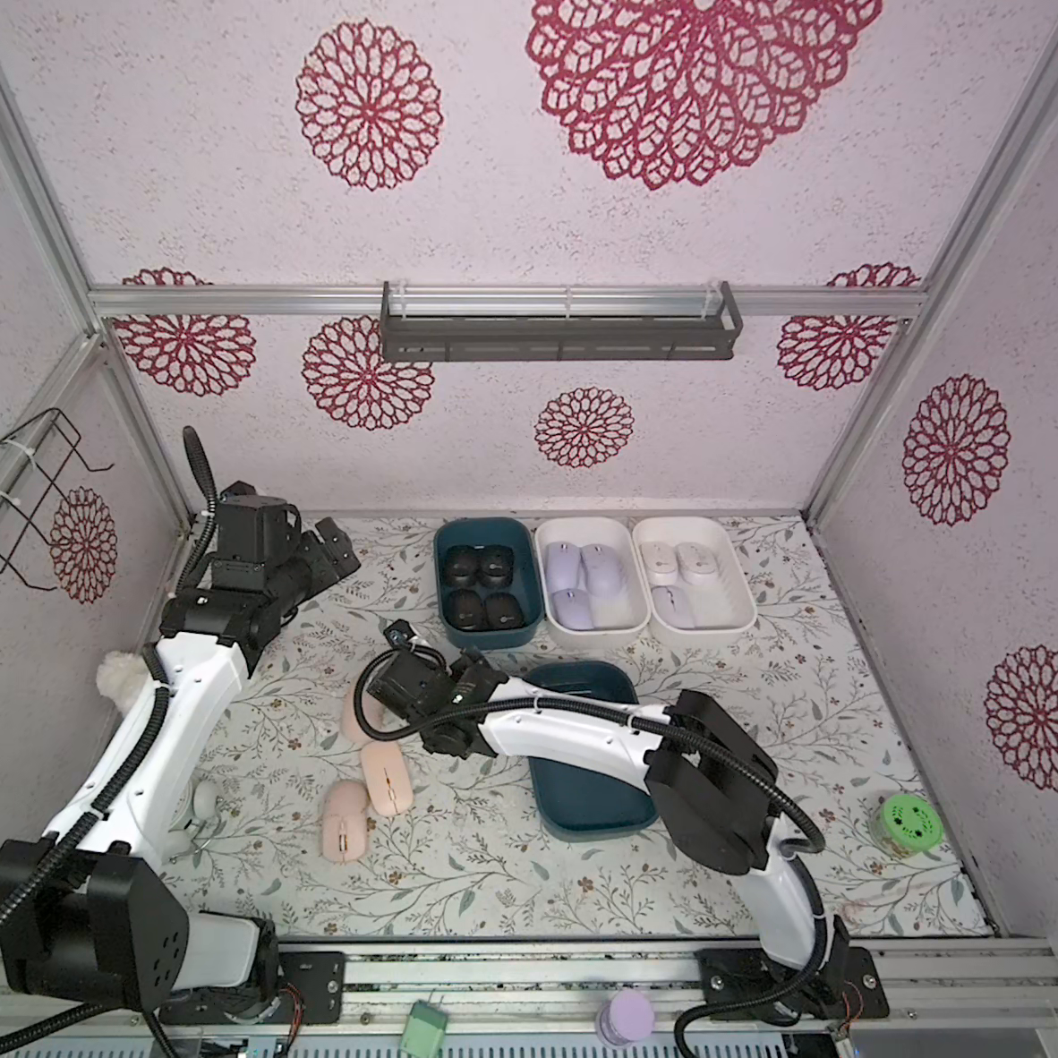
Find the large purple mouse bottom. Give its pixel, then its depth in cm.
(605, 567), 112.1 cm
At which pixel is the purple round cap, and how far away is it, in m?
(625, 1018), 0.658 m
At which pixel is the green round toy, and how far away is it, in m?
(908, 823), 0.830 m
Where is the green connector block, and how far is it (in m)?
(426, 1024), 0.711 m
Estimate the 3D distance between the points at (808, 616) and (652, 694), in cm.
31.5
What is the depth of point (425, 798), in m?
0.900
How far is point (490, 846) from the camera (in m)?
0.863
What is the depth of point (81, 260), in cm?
90.8
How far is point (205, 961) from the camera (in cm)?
56.6
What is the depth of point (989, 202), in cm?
83.7
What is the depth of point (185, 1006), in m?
0.743
